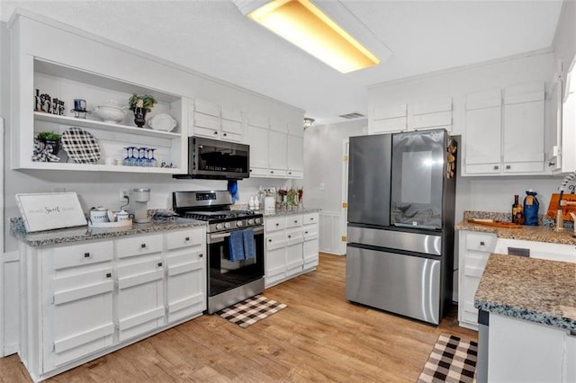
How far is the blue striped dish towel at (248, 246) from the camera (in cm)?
328.9
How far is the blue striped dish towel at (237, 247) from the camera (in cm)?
316.0
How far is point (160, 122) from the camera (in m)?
3.10
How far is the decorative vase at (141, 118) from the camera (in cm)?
288.1
